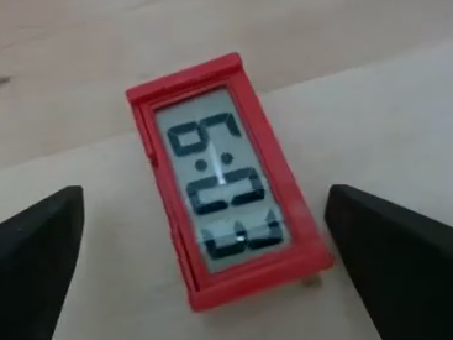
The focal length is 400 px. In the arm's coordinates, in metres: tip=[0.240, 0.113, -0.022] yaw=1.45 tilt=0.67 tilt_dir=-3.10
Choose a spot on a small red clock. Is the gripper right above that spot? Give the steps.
Small red clock: at (248, 246)
Going straight down, the gripper lands at: (205, 199)
Error right in the picture ≈ 0.010 m
Error up in the picture ≈ -0.013 m
Picture right, in the arm's axes = (cos(yaw), sin(yaw)) = (cos(1.45), sin(1.45)) = (0.121, 0.993)
Picture up, in the arm's axes = (-sin(yaw), cos(yaw)) = (-0.993, 0.121)
Move = error right * picture right + error up * picture up = 0.010 * (0.121, 0.993) + (-0.013) * (-0.993, 0.121) = (0.014, 0.008) m
Target = tip + move = (0.240, 0.113) + (0.014, 0.008) = (0.254, 0.121) m
Distance to move = sqrt(0.014^2 + 0.008^2) = 0.016 m
Lined up (within 0.02 m)? 0.016 < 0.02, so yes
